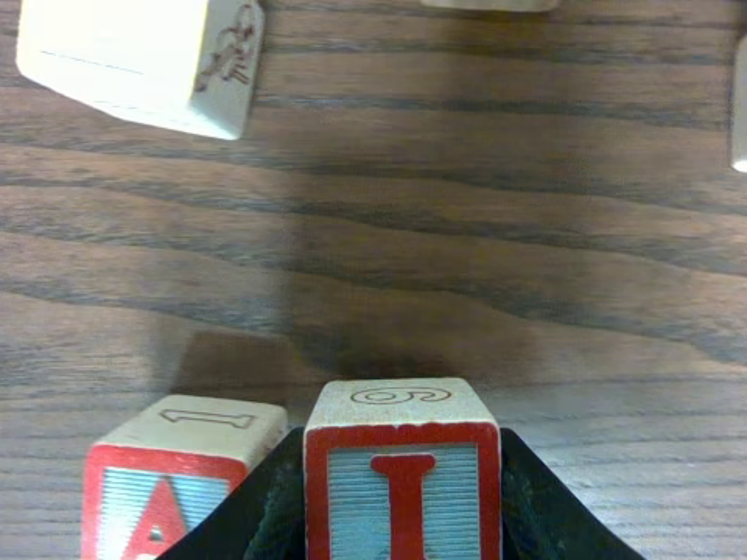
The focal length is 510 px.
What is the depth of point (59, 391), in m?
0.117
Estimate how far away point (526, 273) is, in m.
0.114
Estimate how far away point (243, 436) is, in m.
0.097
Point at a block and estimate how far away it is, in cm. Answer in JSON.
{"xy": [400, 451], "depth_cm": 7.6}
